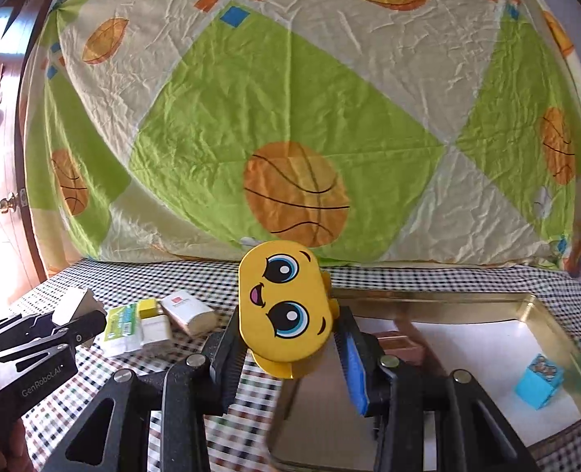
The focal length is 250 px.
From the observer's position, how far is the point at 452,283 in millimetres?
336

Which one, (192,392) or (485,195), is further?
(485,195)

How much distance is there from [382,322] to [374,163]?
0.213m

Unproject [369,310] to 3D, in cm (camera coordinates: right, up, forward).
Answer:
(8.8, -8.2, 26.3)

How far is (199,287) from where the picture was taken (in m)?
0.374

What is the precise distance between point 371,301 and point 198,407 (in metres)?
0.233

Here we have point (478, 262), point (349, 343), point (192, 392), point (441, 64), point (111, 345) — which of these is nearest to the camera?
point (192, 392)

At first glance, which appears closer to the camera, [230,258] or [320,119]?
[320,119]

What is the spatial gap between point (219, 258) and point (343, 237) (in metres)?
0.228

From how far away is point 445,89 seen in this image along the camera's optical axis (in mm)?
282

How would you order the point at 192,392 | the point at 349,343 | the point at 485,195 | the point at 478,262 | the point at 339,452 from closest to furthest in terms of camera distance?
1. the point at 192,392
2. the point at 349,343
3. the point at 339,452
4. the point at 485,195
5. the point at 478,262

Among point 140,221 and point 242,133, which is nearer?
point 242,133

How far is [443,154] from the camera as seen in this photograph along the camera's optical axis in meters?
0.314

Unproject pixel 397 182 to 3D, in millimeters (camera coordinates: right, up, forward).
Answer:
(155, 78, 337)

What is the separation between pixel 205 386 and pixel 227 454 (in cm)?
12.7

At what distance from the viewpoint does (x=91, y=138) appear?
1.248 ft

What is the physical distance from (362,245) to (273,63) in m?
0.304

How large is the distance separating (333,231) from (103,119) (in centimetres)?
47.6

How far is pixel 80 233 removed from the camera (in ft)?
1.399

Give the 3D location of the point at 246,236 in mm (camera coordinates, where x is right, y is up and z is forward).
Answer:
(-70, -1, 399)

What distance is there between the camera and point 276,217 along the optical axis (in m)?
0.372

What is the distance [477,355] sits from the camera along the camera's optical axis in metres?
0.187

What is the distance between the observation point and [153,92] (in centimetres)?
32.8
